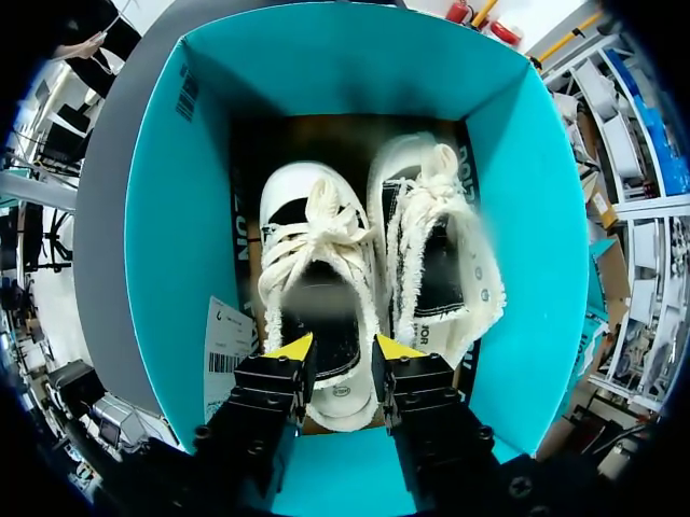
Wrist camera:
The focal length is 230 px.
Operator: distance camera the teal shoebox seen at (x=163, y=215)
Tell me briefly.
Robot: About 9.3 cm from the camera.
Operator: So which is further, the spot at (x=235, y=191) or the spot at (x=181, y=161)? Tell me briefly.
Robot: I think the spot at (x=235, y=191).
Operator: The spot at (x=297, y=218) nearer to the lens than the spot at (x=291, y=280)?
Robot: no
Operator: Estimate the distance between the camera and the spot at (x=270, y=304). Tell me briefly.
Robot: About 13.4 cm from the camera.
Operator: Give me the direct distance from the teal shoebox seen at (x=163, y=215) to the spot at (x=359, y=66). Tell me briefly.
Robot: roughly 18.4 cm
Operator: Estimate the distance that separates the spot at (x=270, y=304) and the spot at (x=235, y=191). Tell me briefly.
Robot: Estimated: 11.8 cm.
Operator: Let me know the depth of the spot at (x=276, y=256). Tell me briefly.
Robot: Looks like 14.2 cm.
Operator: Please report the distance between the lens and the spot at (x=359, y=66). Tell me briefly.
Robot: It's about 14.2 cm away.
